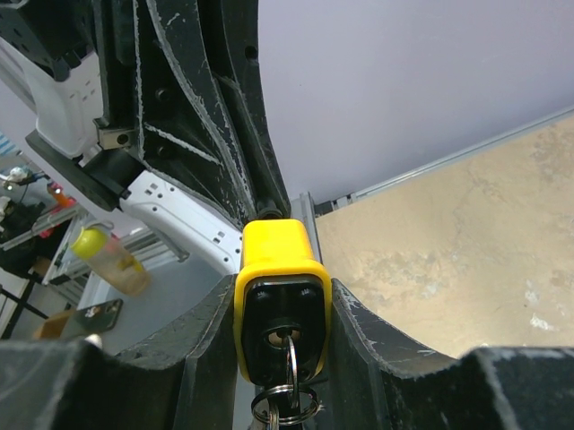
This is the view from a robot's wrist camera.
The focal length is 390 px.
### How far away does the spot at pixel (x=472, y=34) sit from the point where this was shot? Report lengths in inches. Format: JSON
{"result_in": 24.3}

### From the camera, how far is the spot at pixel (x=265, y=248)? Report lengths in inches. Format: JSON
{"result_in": 4.6}

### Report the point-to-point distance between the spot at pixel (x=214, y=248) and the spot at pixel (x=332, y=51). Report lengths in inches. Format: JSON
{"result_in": 14.6}

